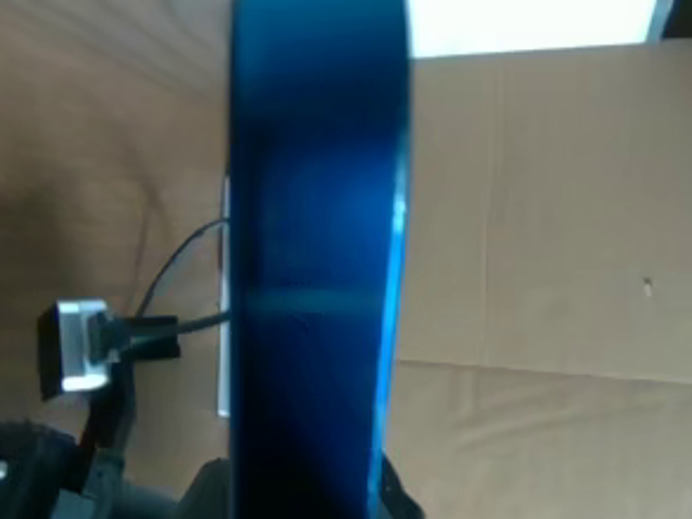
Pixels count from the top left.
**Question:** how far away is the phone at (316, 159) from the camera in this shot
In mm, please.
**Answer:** Around 52 millimetres

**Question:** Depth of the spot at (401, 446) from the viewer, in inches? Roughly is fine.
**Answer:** Around 40 inches

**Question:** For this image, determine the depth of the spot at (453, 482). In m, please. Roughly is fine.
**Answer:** Around 1.00 metres

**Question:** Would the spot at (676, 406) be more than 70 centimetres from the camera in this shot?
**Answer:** Yes

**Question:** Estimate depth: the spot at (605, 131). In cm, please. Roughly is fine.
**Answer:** Around 95 centimetres

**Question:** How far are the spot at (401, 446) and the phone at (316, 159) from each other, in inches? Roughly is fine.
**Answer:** Around 40 inches

